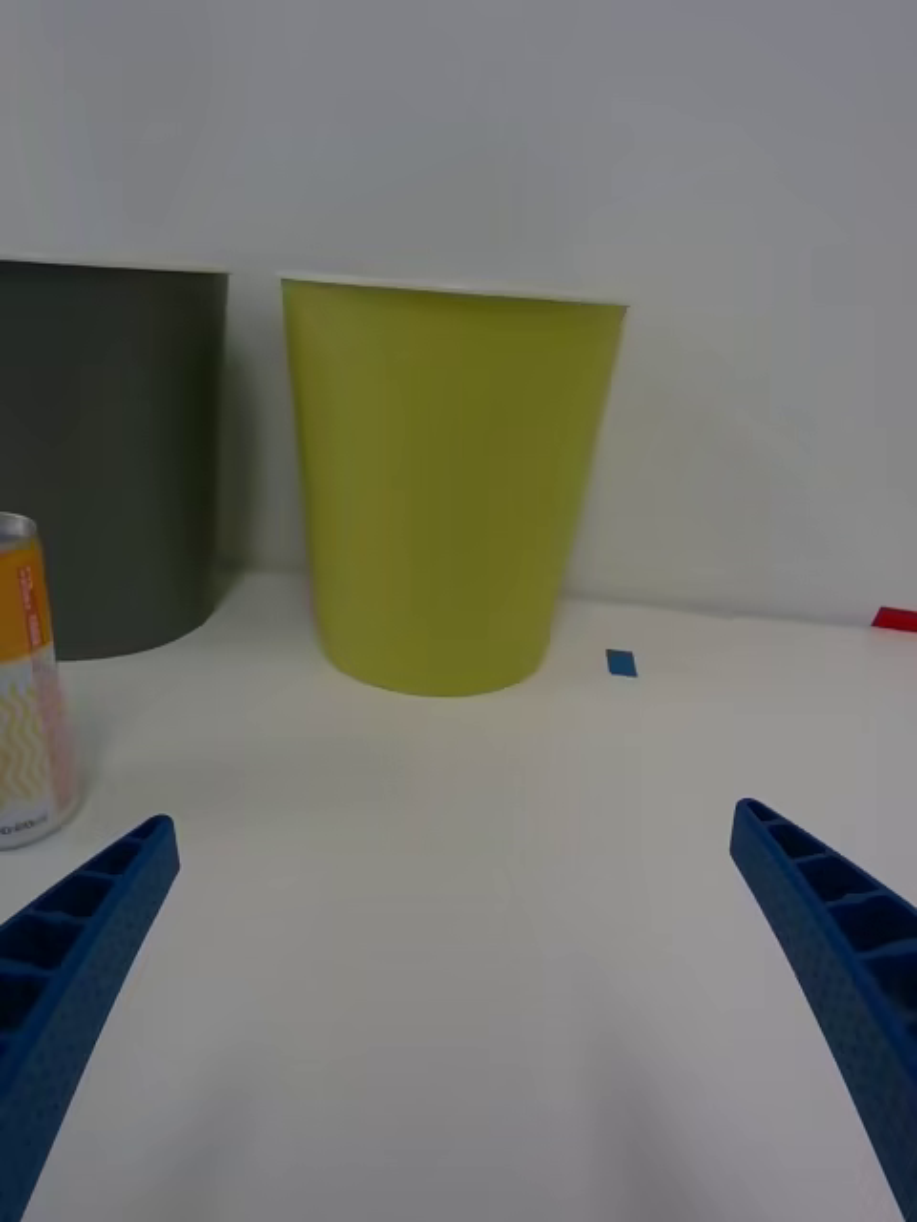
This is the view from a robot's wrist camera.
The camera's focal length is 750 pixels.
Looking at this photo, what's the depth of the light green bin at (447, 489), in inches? Roughly 15.6 in
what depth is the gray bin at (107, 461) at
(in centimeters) Roughly 41.7 cm
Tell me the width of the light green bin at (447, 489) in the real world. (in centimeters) Roughly 16.9 cm
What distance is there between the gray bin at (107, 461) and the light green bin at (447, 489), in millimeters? Roughly 193 mm
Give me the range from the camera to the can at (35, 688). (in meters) Roughly 0.294 m
